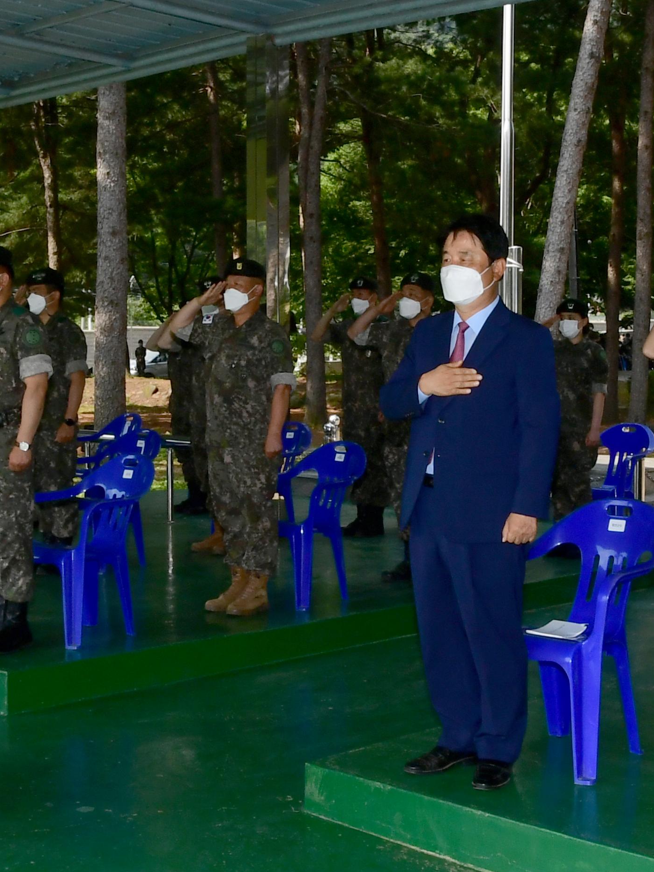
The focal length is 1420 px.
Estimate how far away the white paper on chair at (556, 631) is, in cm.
436.7
